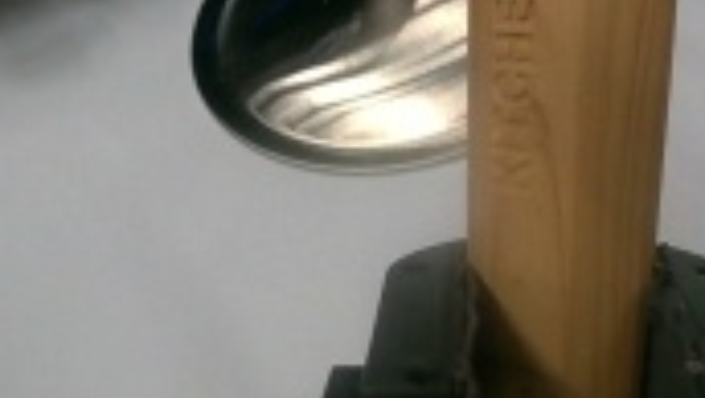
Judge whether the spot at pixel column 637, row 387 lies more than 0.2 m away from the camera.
no
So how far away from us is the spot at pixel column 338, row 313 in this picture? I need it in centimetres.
I'd estimate 24.9 cm.
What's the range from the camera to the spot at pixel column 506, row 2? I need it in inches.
I'd say 3.5 in.
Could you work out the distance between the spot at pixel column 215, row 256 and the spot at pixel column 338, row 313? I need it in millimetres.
About 46 mm.
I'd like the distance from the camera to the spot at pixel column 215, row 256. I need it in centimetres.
The camera is 27.3 cm from the spot at pixel column 215, row 256.
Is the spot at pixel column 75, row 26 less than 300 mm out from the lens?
no
